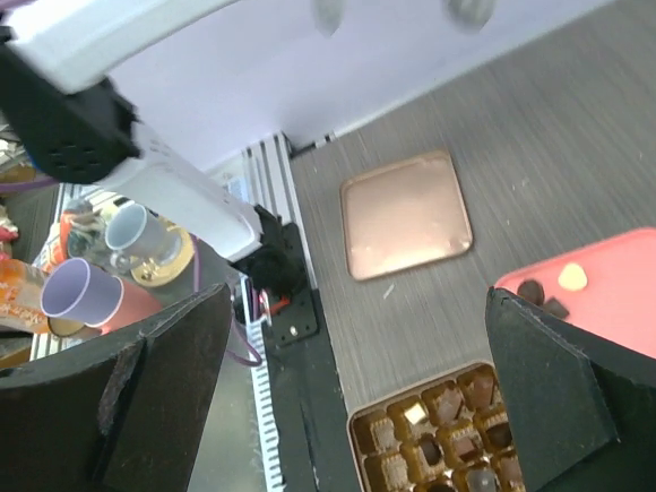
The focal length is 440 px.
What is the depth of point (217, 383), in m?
0.651
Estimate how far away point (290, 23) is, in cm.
67.2
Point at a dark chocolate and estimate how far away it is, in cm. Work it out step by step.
Position in the image: (532, 291)
Edge pixels: (520, 285), (544, 297)
Size in pixels = sqrt((544 - 520)^2 + (297 - 285)^2) = 27 px
True size ≈ 3.1 cm
Depth = focal length * true size / size in pixels = 440 * 3.1 / 27 = 50.5 cm
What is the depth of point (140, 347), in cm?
8.9
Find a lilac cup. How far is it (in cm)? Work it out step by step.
Position in the image: (79, 292)
Edge pixels: (48, 278), (112, 313)
Size in pixels = sqrt((112 - 48)^2 + (313 - 278)^2) = 73 px
True size ≈ 10.1 cm
Depth = focal length * true size / size in pixels = 440 * 10.1 / 73 = 60.9 cm
